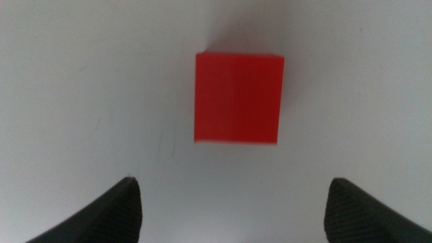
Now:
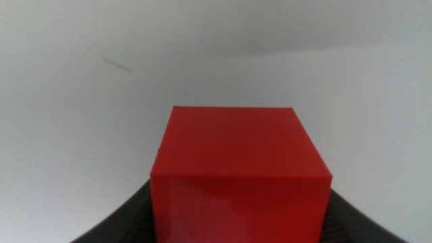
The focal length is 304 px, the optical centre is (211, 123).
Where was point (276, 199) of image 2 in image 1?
moved
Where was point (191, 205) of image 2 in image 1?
moved
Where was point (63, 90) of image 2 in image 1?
out of view
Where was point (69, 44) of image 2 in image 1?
out of view
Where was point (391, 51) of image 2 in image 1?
out of view
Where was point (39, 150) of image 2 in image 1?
out of view
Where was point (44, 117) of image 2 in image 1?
out of view
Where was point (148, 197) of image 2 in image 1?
on the gripper
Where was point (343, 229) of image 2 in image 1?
on the gripper
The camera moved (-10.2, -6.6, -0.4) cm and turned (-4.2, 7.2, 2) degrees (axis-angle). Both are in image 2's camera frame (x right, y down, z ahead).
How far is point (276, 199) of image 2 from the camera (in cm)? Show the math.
Same point in image 1: it moved, so can't triangulate
Estimated depth ≈ 8.4 cm
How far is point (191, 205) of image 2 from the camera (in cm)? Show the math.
Same point in image 1: it moved, so can't triangulate
Estimated depth ≈ 8.5 cm
